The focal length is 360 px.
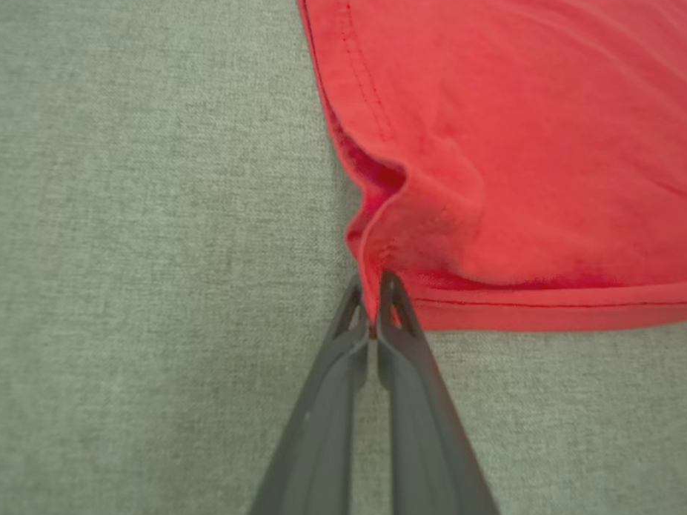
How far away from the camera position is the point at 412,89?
0.130 metres

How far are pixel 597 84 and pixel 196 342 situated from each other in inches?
7.14

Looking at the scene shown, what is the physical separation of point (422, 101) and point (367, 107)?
0.021m

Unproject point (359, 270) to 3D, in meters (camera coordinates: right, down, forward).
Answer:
(0.004, 0.004, 0.103)

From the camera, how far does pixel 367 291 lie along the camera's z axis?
3.66 inches

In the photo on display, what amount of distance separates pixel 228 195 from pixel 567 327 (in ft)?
0.375

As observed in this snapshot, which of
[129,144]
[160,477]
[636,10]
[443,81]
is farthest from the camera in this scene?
[636,10]

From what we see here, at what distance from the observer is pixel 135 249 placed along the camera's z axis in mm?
103

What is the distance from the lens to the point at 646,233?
12.4 cm

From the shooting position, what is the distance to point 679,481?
106 mm

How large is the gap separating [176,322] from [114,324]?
0.015m

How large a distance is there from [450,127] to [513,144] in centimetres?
2.5

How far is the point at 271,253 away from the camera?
10.6 centimetres

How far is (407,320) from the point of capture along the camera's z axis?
8.4 cm

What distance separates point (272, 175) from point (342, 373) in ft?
0.223

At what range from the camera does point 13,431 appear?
0.296 ft

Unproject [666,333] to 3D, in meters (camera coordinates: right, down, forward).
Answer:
(0.111, 0.026, 0.116)

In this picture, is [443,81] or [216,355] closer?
[216,355]

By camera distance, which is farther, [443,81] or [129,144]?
[443,81]

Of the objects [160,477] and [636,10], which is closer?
[160,477]

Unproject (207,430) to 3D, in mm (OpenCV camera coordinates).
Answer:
(-34, 44, 95)

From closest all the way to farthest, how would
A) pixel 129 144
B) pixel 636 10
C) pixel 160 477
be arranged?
pixel 160 477 < pixel 129 144 < pixel 636 10

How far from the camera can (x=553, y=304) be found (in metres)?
0.112
